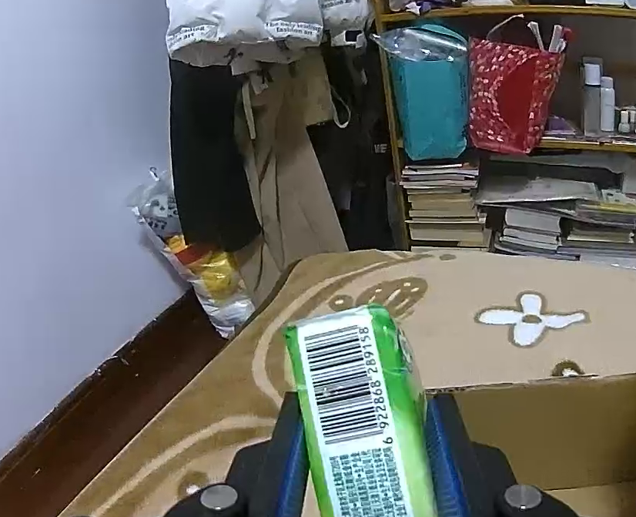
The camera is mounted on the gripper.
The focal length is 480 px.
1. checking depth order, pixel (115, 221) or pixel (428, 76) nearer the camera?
pixel (428, 76)
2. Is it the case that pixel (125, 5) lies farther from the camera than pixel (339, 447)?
yes
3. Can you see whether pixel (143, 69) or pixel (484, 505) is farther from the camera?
pixel (143, 69)
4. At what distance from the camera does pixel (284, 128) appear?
~44.1 inches
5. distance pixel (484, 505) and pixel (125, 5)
~52.6 inches
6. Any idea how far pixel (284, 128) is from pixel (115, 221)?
~19.1 inches
